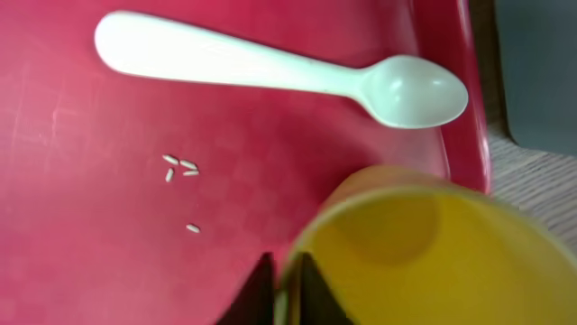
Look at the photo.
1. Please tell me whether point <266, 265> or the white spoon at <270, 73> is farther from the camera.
white spoon at <270, 73>
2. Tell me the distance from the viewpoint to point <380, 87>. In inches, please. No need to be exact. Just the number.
5
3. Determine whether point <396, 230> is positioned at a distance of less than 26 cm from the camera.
yes
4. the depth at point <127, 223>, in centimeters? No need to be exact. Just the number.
14
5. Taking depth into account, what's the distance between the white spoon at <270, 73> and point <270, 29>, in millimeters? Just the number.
19
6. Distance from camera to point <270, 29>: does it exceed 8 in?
no
